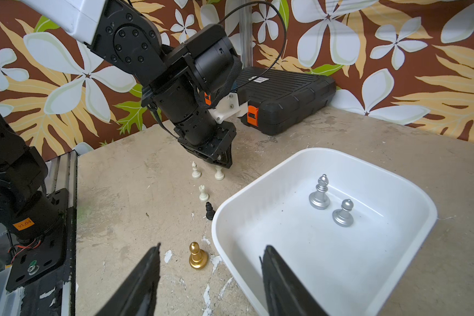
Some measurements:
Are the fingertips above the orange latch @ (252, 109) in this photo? No.
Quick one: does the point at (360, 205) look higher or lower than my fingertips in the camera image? Higher.
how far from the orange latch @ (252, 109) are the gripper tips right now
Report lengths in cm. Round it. 44 cm.
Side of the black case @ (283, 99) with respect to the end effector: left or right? Right.
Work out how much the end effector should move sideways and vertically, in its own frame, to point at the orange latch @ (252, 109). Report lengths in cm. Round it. Right by 11 cm / down by 4 cm.
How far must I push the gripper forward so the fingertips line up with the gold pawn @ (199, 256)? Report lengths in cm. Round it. 10 cm.
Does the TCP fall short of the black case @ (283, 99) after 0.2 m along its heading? Yes.
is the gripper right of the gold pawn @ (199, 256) Yes.
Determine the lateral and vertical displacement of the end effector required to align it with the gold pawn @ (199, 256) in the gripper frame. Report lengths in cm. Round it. Left by 2 cm / down by 15 cm.
